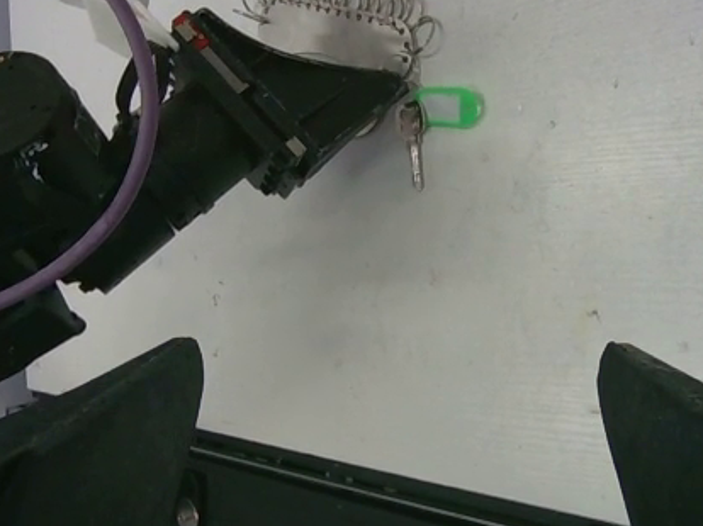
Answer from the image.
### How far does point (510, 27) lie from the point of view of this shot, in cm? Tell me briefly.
The range from the camera to point (510, 27) is 35.7 centimetres.

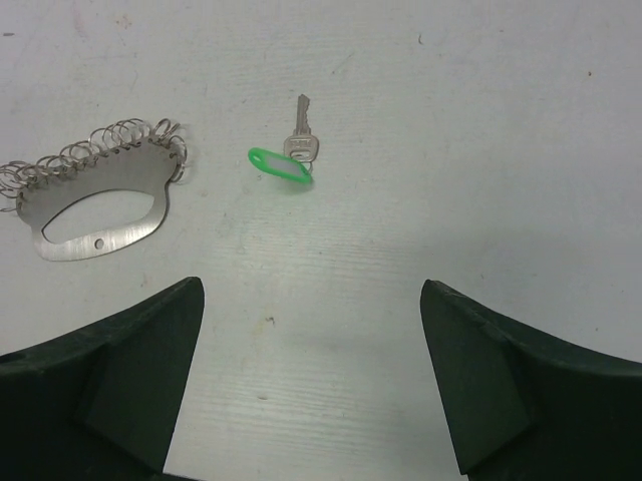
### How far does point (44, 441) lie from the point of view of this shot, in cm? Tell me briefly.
The range from the camera to point (44, 441) is 6.4 centimetres.

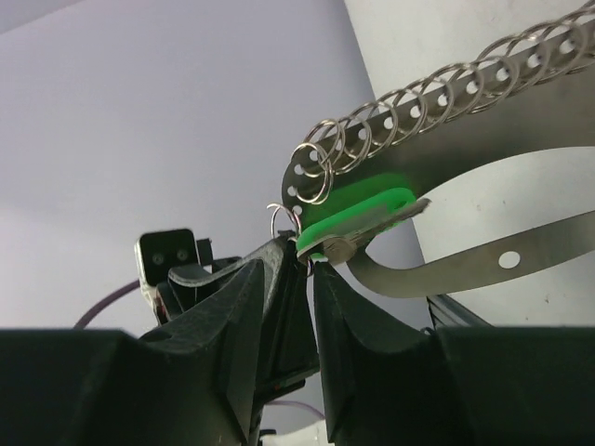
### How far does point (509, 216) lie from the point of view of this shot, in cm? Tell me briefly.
The range from the camera to point (509, 216) is 29.8 centimetres.

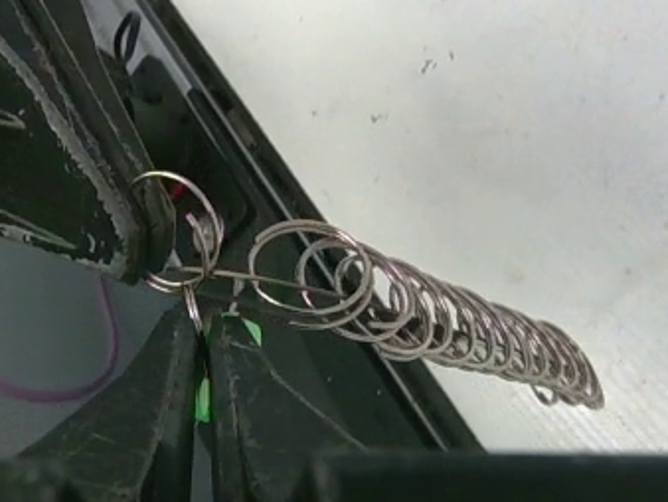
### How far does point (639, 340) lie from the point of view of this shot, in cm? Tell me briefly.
The range from the camera to point (639, 340) is 36.8 centimetres.

